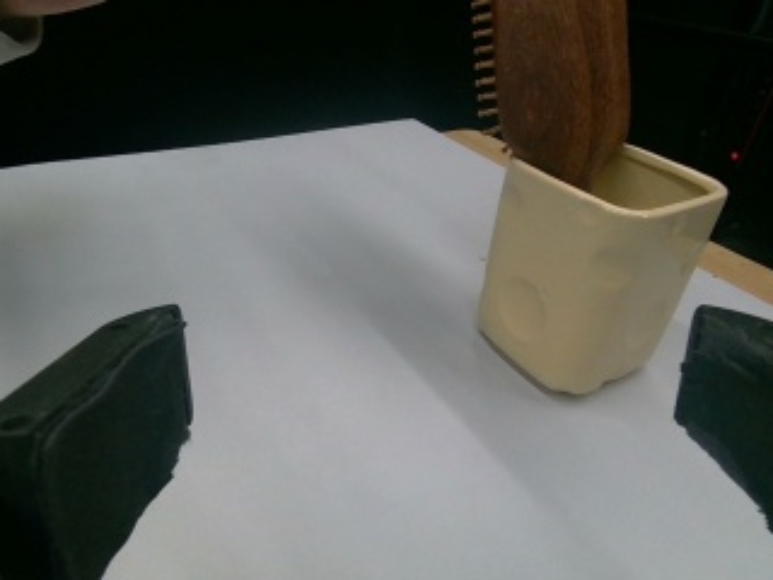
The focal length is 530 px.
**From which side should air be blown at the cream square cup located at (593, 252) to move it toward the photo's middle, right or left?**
Right

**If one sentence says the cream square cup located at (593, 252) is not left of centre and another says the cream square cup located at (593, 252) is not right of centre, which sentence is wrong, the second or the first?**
The second

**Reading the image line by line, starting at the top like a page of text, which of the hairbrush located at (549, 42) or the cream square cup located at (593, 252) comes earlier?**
The hairbrush

